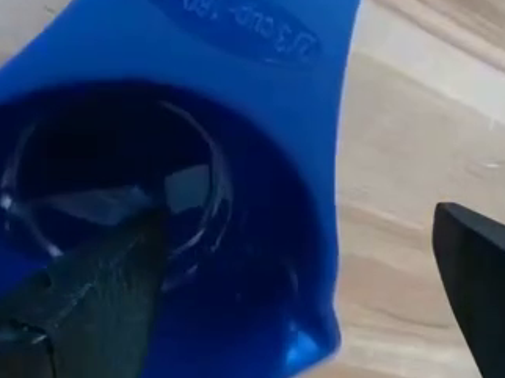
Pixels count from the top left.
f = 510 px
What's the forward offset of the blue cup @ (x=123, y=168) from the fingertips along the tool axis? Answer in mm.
11 mm

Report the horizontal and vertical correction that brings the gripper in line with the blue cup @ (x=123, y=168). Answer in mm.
Left: 41 mm / up: 8 mm

